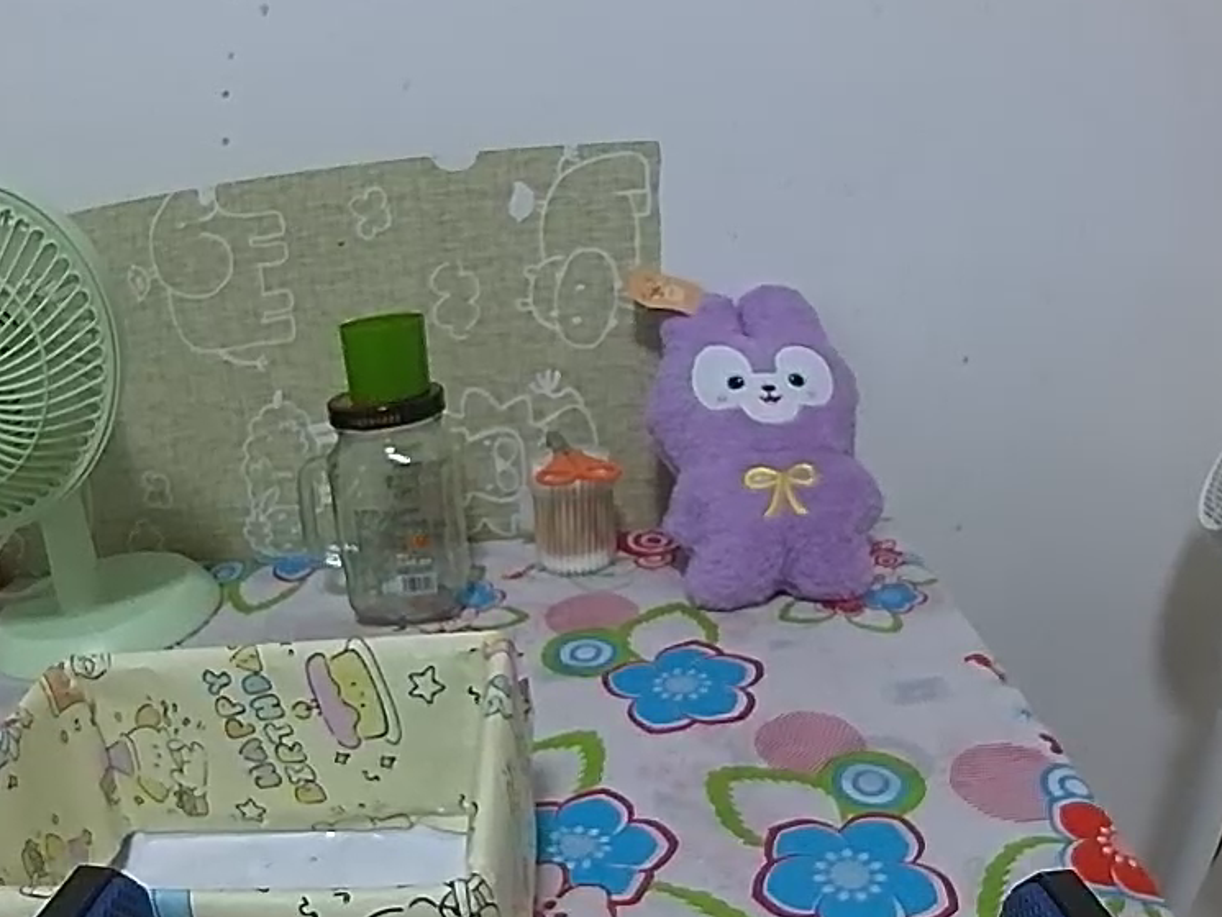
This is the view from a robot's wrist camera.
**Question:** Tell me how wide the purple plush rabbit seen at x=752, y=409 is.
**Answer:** 11.9 cm

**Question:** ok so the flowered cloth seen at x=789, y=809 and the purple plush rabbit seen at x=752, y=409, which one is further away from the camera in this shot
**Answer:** the purple plush rabbit

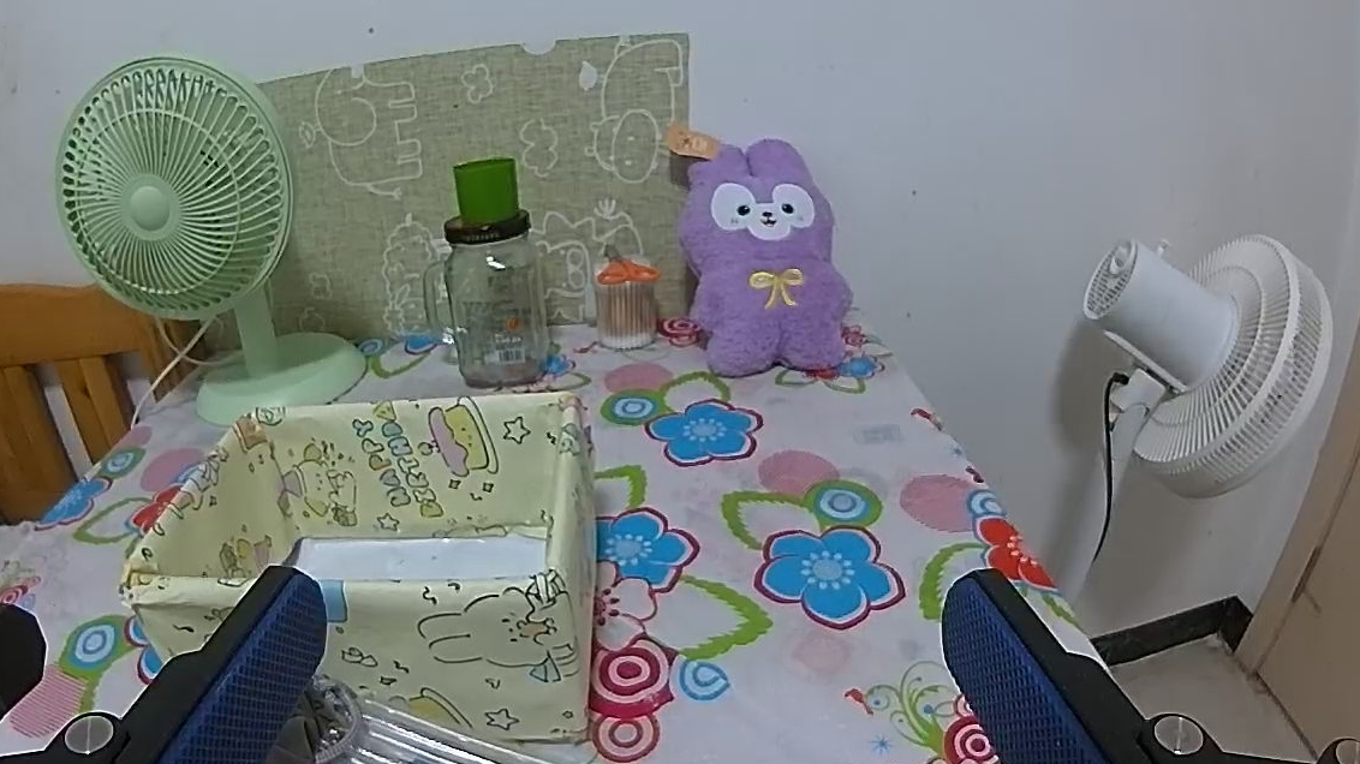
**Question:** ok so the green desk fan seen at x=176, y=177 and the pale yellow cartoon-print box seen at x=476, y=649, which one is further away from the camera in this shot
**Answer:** the green desk fan

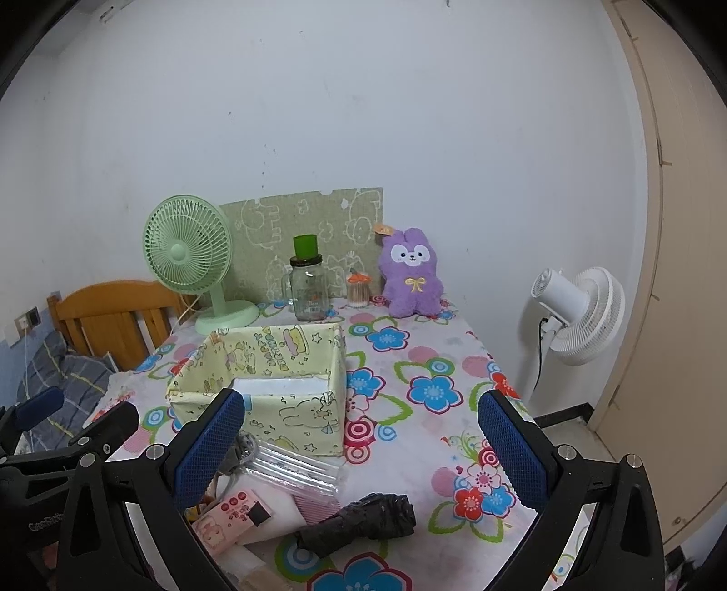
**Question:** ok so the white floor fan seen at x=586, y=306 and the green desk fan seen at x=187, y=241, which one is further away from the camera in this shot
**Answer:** the white floor fan

